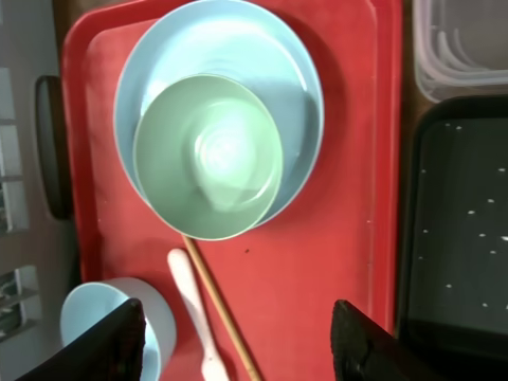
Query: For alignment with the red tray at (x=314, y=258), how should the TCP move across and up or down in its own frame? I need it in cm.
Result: Right by 6.2 cm, down by 9.4 cm.
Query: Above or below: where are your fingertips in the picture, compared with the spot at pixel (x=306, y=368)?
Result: Above.
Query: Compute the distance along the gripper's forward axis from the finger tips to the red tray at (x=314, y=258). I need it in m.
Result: 0.157 m.
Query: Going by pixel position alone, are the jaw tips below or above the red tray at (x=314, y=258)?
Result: Below.
